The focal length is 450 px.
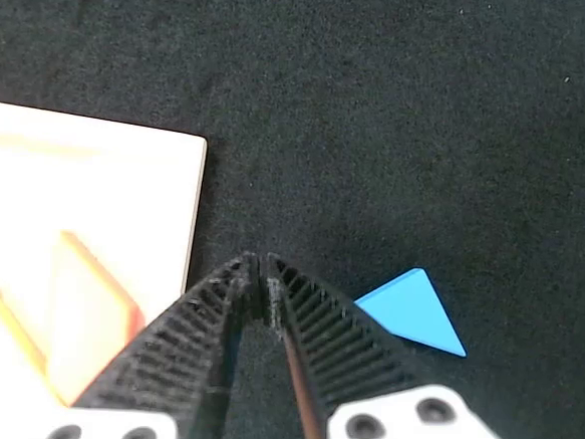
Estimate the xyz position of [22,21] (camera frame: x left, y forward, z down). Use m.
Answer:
(0.095, 0.160, -0.070)

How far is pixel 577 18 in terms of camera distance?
0.176 meters

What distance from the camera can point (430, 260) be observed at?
0.547ft

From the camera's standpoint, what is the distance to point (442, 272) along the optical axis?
167mm

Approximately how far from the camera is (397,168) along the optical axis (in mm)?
167

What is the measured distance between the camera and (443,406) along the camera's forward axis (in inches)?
3.19

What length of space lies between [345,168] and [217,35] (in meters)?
0.067

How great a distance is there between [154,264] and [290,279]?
0.058 m

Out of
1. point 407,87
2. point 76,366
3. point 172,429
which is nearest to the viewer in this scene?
point 172,429

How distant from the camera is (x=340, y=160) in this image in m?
0.166

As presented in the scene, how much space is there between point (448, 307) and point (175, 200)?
10.5cm

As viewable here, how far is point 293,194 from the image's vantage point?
16.4 cm

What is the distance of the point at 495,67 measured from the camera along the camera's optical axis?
0.172m

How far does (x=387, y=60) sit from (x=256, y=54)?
49mm

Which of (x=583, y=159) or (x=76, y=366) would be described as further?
(x=583, y=159)

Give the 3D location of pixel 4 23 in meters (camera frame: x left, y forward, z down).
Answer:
(0.101, 0.159, -0.069)

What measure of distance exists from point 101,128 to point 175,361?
100 mm

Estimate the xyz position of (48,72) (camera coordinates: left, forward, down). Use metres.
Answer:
(0.085, 0.159, -0.051)

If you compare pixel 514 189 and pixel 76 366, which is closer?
pixel 76 366

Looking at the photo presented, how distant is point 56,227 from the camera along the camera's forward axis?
156 millimetres

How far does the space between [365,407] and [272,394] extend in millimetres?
88

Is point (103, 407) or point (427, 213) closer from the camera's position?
point (103, 407)

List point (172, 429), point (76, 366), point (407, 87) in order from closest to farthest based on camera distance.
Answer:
point (172, 429) → point (76, 366) → point (407, 87)
